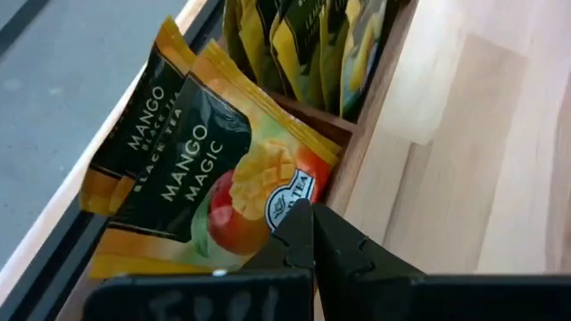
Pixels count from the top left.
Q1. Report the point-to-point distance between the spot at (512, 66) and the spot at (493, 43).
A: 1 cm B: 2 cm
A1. B

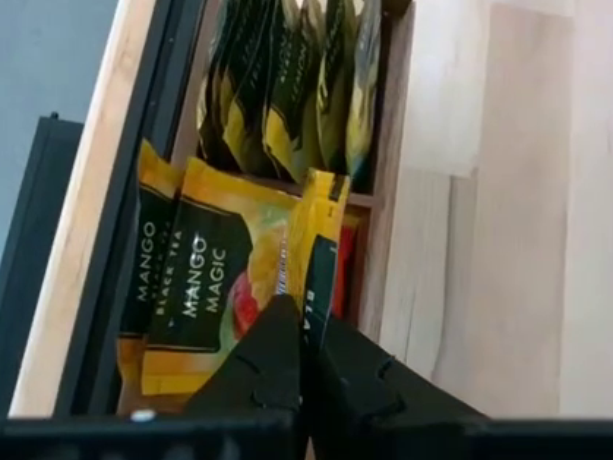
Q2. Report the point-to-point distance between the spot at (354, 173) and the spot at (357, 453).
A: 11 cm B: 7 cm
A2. A

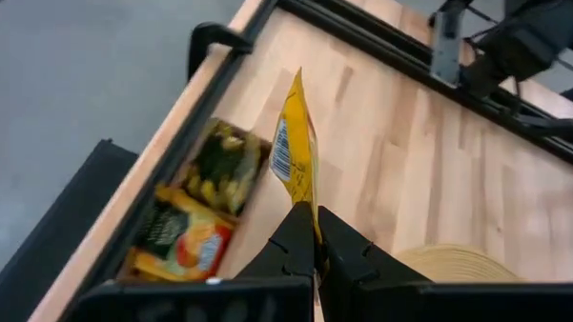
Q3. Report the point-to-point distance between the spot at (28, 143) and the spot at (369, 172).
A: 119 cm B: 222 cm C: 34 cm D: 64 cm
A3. A

